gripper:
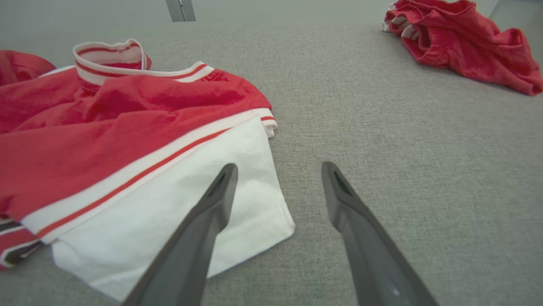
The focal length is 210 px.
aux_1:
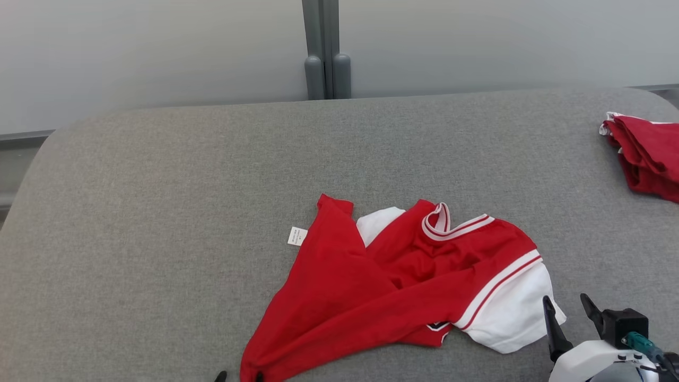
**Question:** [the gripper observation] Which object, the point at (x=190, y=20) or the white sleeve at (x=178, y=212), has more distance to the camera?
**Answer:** point at (x=190, y=20)

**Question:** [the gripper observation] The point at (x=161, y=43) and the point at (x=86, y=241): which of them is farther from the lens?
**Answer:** point at (x=161, y=43)

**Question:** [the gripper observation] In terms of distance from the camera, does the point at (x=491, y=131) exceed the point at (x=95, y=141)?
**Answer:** yep

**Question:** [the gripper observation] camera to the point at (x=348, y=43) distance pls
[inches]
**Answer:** 10.7

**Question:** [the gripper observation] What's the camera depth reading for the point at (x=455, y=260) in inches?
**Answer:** 4.4

